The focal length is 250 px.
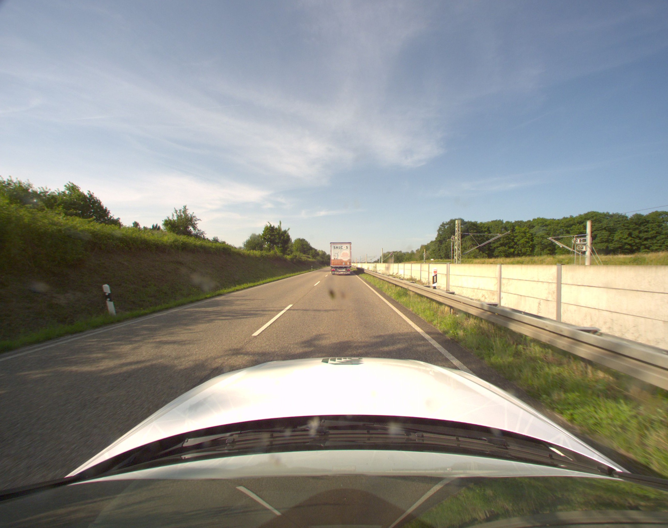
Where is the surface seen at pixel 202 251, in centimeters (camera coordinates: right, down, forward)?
(-1195, -93, 2201)

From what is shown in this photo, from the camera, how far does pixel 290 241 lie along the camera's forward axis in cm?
5059

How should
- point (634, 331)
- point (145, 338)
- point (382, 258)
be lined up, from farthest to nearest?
point (382, 258) → point (634, 331) → point (145, 338)

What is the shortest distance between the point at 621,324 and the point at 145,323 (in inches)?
685

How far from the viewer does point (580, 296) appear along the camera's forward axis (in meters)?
12.3

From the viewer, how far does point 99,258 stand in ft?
38.3

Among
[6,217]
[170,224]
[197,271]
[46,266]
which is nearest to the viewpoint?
[6,217]

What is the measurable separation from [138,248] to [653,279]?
79.4 ft

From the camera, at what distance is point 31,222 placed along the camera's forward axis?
28.4 feet

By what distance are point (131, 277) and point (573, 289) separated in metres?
21.7

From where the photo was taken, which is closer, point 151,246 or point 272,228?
point 151,246

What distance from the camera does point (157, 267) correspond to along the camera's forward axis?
14.2 metres

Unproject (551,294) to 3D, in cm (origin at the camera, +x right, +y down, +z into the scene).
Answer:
(1192, 177, 1399)

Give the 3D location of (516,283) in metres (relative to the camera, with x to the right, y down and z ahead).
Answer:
(11.98, 1.37, 16.81)

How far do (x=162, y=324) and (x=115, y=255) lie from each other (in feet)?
31.7

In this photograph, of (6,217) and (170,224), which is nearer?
(6,217)

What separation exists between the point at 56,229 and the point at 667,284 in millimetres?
22249

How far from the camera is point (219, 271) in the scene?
20.2 metres

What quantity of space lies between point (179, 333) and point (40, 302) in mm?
5956

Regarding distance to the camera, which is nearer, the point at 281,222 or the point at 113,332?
the point at 113,332

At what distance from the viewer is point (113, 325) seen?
6.33m

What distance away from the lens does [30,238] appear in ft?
27.8

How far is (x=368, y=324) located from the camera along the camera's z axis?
605cm
